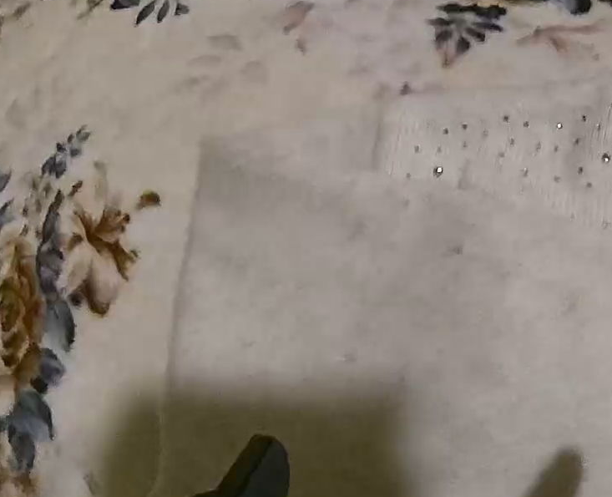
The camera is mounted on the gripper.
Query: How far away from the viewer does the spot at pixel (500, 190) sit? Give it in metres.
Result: 0.183 metres
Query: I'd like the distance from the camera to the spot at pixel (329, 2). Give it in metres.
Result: 0.286 metres
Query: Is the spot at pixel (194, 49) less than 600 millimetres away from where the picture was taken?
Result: yes
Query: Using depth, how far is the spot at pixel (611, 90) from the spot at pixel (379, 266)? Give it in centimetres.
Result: 12.7 centimetres
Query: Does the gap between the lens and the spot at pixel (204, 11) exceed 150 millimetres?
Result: yes
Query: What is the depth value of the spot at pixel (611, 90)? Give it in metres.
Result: 0.185 metres
